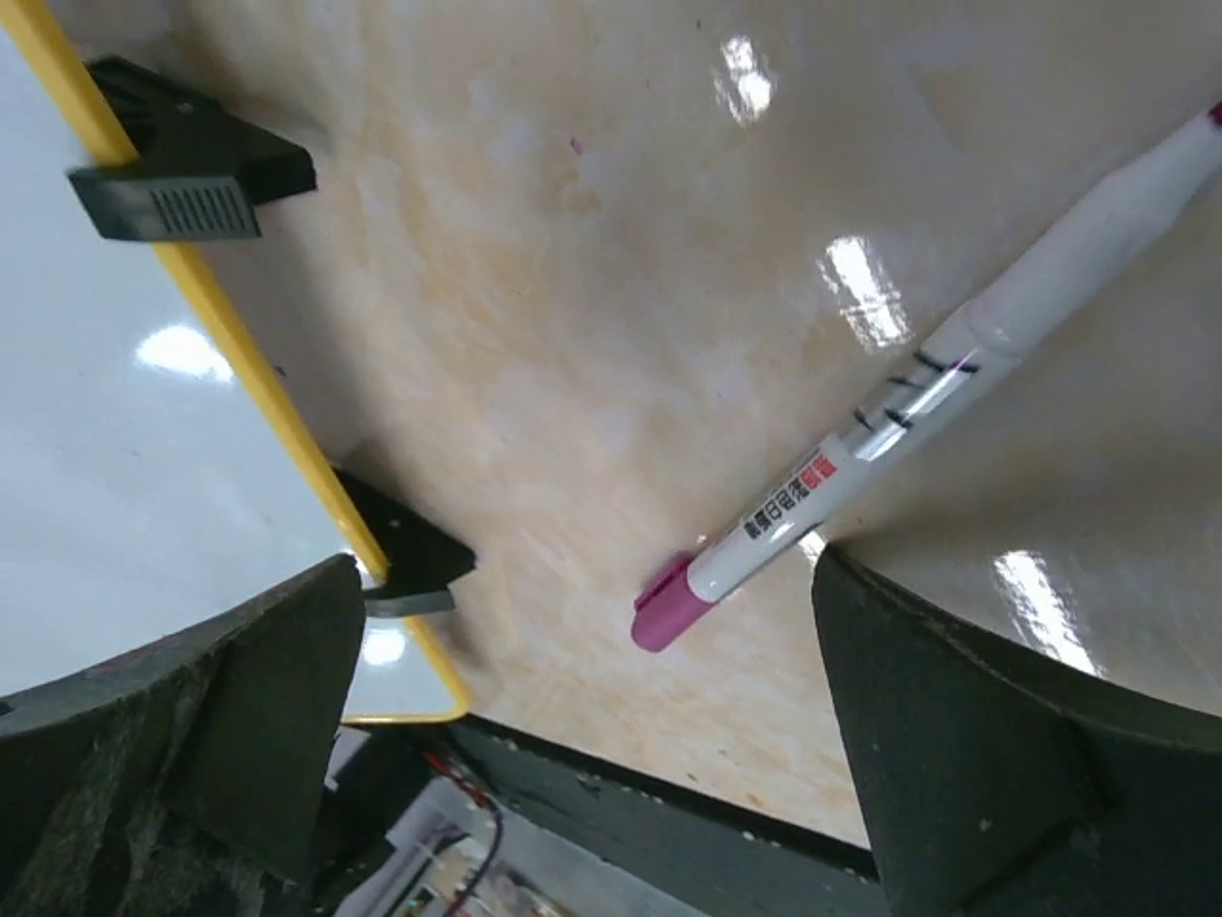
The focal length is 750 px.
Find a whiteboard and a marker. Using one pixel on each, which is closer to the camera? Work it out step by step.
Whiteboard: pixel (155, 501), depth ≈ 22.3 cm
Marker: pixel (1138, 201), depth ≈ 7.8 cm
Comparison: 7.8 < 22.3
Answer: marker
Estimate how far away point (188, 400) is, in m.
0.19
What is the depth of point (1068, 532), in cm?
11.1
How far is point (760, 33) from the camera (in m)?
0.09
